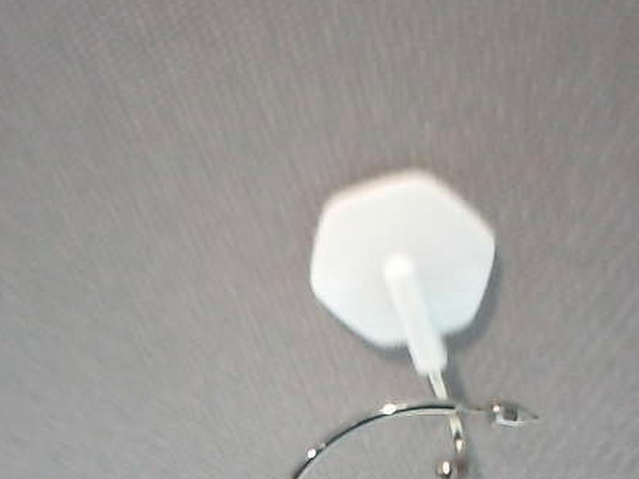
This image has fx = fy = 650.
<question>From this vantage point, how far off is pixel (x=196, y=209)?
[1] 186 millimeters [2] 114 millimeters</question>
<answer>2</answer>
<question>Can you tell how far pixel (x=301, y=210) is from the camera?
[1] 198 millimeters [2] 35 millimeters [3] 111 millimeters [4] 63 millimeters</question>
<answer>3</answer>
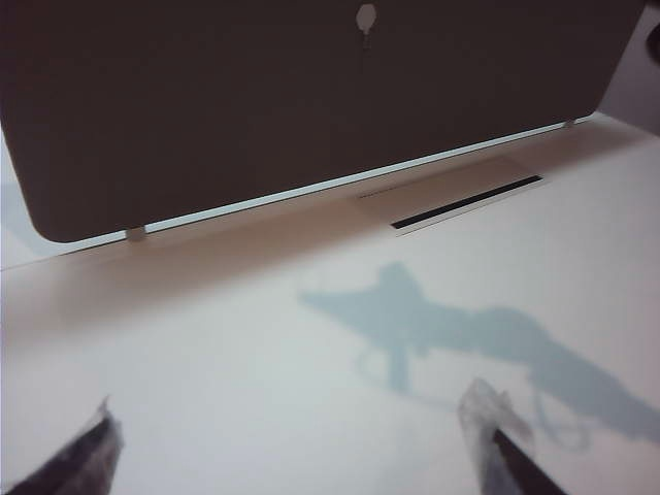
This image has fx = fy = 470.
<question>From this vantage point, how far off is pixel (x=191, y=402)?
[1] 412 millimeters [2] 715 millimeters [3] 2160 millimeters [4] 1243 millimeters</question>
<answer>1</answer>
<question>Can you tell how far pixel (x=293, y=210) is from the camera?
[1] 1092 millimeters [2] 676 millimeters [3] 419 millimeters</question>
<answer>2</answer>
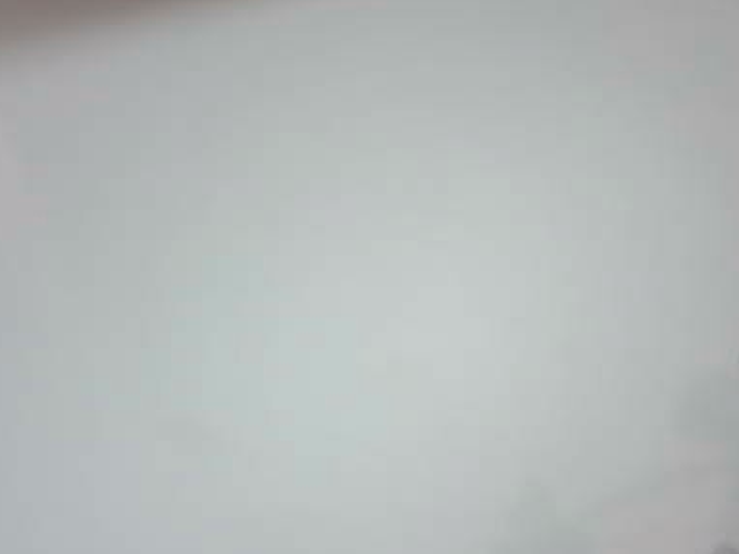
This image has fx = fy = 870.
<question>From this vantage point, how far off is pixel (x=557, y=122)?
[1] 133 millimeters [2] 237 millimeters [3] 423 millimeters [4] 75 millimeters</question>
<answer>3</answer>
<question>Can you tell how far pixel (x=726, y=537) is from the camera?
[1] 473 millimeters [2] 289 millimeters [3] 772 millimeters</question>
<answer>2</answer>
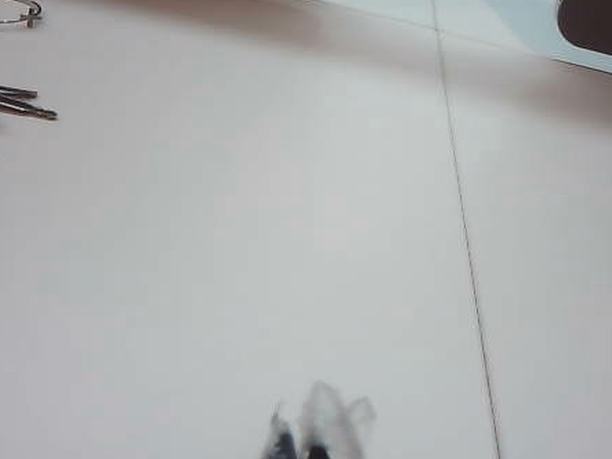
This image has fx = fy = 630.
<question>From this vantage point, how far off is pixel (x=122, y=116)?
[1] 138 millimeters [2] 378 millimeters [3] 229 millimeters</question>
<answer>2</answer>
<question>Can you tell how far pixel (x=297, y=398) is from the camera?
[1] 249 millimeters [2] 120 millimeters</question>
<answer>1</answer>
